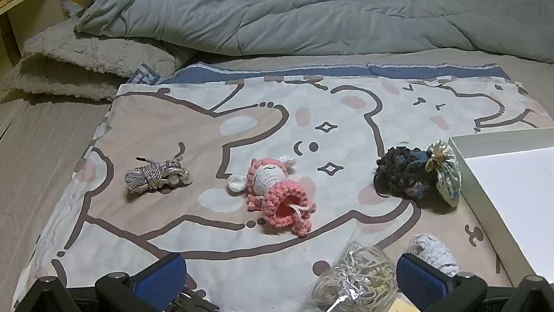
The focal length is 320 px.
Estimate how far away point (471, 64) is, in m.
0.756
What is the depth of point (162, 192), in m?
0.452
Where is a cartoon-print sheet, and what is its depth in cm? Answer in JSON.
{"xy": [254, 269], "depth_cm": 35.8}
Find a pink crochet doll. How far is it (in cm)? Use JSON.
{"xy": [286, 205], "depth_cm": 38.6}
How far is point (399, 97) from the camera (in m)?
0.608
